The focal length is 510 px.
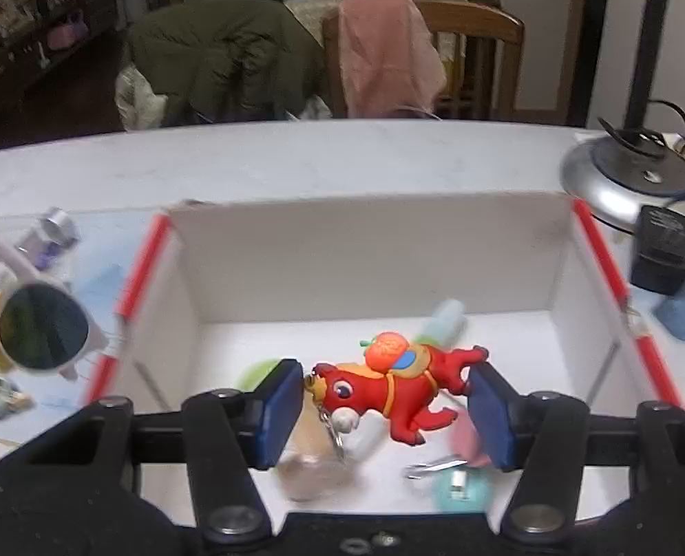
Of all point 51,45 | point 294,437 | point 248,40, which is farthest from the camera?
point 51,45

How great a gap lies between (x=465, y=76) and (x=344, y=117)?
32.9 cm

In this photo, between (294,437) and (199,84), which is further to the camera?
(199,84)

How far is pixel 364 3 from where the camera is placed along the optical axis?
1.012 m

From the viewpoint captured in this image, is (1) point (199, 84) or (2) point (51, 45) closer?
(1) point (199, 84)

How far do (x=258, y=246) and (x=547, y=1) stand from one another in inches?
79.07

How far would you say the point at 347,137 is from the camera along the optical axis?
2.001 feet

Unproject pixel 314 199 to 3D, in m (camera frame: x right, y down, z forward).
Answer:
(-0.018, -0.050, 0.329)

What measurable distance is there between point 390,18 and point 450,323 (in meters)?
0.901

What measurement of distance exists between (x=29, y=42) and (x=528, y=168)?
372.6 centimetres

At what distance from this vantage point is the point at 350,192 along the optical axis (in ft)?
1.728

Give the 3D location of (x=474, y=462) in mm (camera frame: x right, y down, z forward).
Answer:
(74, 107, 275)

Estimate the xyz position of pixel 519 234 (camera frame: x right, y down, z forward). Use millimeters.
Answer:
(121, -29, 338)

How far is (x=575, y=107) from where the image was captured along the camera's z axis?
212.0 cm

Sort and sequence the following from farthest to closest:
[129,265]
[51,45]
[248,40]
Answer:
[51,45], [248,40], [129,265]

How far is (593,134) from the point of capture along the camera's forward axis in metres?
0.590

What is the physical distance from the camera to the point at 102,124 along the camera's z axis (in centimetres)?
262.1

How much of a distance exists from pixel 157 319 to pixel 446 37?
1.088 metres

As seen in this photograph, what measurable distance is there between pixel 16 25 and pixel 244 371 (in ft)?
12.588

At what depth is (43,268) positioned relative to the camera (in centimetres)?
46.9

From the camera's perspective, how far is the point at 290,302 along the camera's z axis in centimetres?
38.4

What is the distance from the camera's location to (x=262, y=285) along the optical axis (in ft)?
1.222

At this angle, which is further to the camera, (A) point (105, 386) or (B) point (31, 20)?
(B) point (31, 20)
